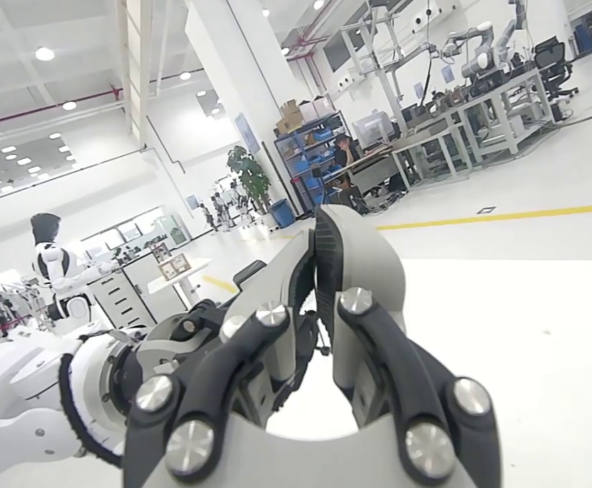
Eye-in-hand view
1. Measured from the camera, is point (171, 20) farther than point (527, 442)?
yes
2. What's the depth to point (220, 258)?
5.25 metres
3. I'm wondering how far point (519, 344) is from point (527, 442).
0.13 metres
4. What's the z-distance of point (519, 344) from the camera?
0.40 metres
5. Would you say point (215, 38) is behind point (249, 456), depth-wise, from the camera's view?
yes
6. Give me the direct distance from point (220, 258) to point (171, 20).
4.25 metres
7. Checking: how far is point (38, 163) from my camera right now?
6.74 metres
